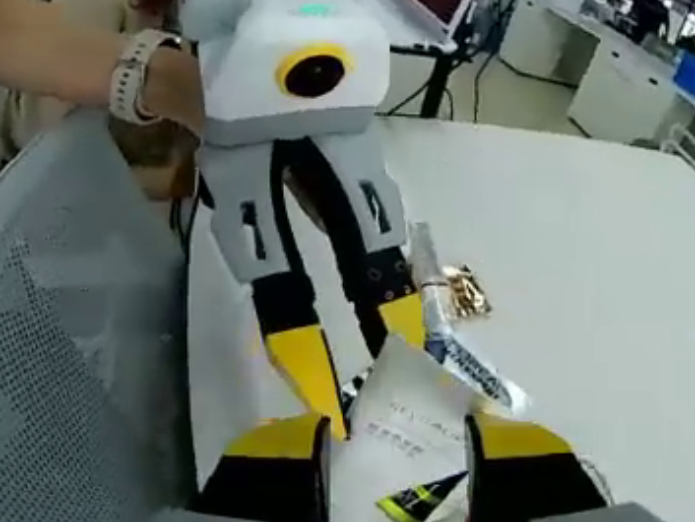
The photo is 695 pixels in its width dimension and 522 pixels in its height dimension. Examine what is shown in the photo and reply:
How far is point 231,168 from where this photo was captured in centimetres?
16.8

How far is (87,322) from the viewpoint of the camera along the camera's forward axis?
9.83 inches

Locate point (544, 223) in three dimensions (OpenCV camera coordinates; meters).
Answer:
(0.255, -0.047, 0.495)

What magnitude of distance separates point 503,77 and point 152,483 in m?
3.545

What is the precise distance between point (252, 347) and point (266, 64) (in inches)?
9.34

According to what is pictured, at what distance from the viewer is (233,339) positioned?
0.320 meters

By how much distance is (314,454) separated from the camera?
89mm

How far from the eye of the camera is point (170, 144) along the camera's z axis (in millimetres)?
669

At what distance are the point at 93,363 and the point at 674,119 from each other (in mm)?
2880

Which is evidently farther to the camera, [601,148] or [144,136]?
[601,148]

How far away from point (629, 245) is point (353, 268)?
1.683ft

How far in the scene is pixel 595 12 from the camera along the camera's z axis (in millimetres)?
3036

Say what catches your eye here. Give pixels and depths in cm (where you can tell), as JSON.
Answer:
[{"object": "pouch", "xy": [410, 410]}, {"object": "flat sachet", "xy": [475, 371], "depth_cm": 33.1}]

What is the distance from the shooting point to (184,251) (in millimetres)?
377

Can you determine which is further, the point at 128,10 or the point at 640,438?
the point at 128,10

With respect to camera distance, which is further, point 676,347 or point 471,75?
point 471,75

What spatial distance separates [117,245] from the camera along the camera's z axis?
0.291 metres

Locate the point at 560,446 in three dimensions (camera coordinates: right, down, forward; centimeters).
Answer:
(5.0, 4.6, 8.4)
